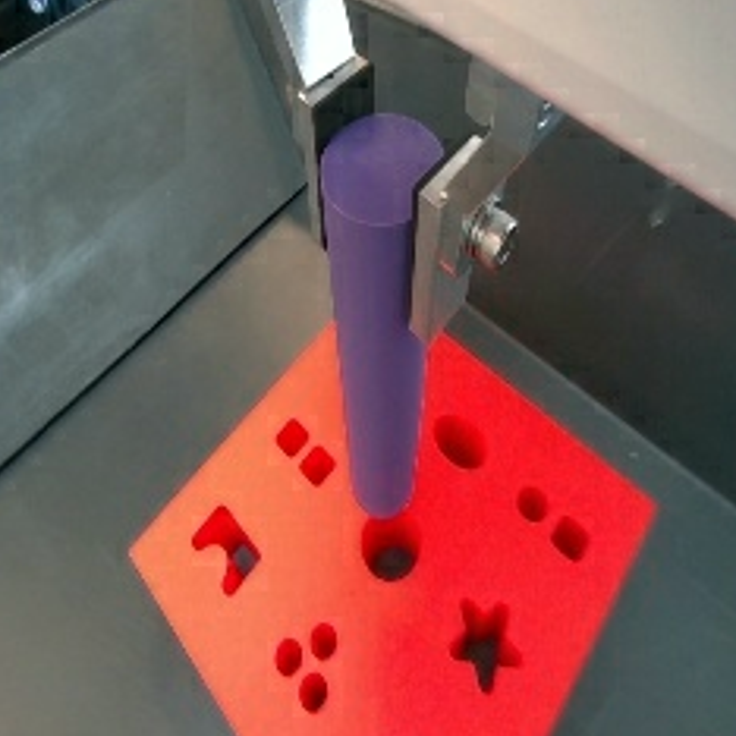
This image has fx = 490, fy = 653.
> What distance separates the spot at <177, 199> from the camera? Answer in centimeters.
The spot at <177, 199> is at a depth of 45.3 centimeters.
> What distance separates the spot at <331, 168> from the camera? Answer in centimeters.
The spot at <331, 168> is at a depth of 12.2 centimeters.
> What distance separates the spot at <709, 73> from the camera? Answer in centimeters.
The spot at <709, 73> is at a depth of 5.9 centimeters.
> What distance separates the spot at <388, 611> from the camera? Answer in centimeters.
The spot at <388, 611> is at a depth of 27.3 centimeters.
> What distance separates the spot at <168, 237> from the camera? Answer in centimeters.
The spot at <168, 237> is at a depth of 44.7 centimeters.
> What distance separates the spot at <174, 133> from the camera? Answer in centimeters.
The spot at <174, 133> is at a depth of 45.4 centimeters.
